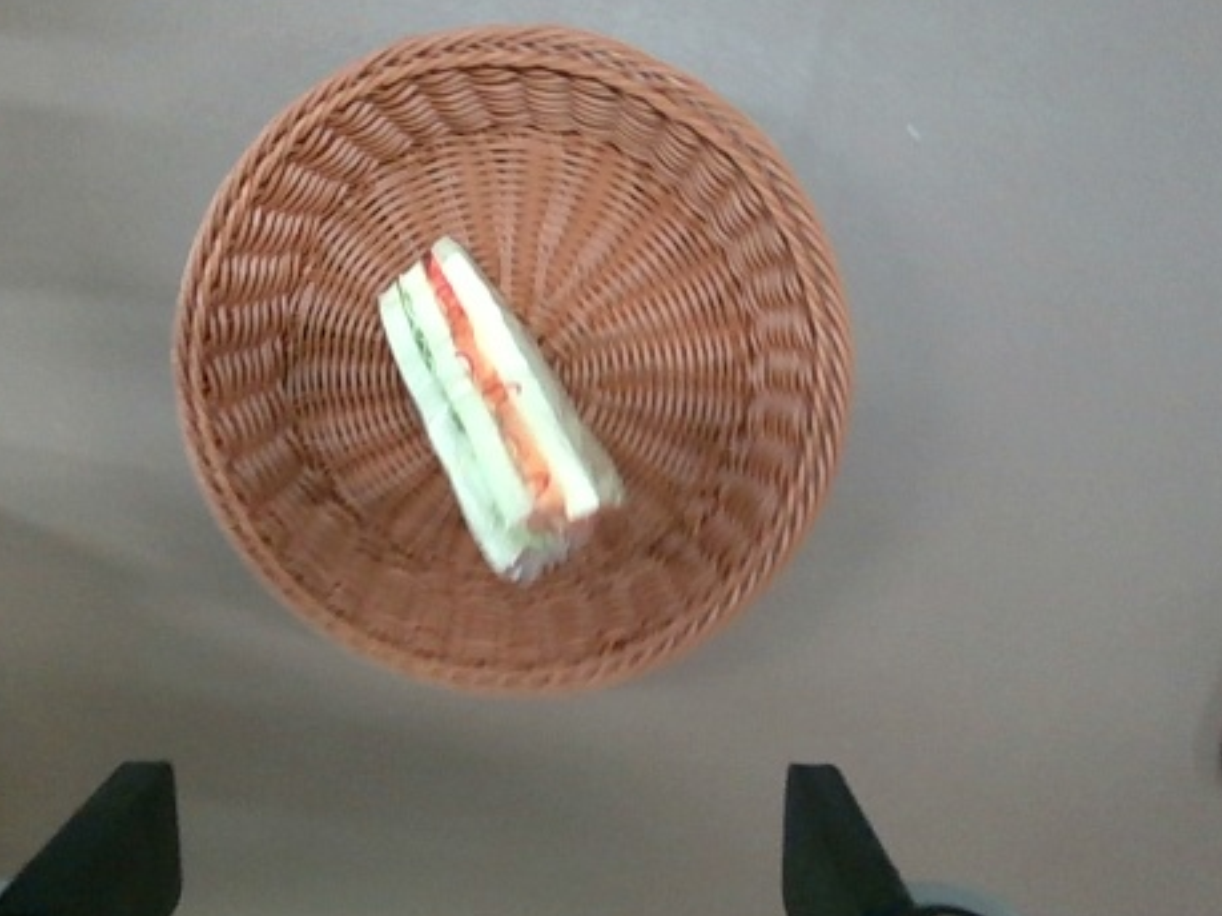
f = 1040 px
Prompt: Set the gripper width for the basket seen at x=626, y=209: how wide is it? No need to be exact. Spell it out.
Response: twenty-nine centimetres

Prompt: Along the viewing direction, how far away is the basket seen at x=626, y=209? No need to be exact. Spell it out.
Response: forty-six centimetres

